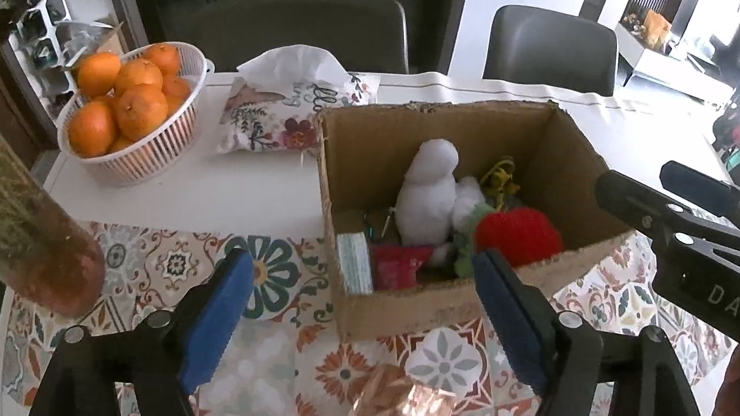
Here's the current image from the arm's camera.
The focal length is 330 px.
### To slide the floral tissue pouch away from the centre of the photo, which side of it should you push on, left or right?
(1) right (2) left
(1) right

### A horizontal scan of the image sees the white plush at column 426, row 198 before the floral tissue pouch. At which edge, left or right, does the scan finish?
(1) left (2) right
(1) left

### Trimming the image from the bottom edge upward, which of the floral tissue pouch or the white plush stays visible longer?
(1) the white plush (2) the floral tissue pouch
(2) the floral tissue pouch

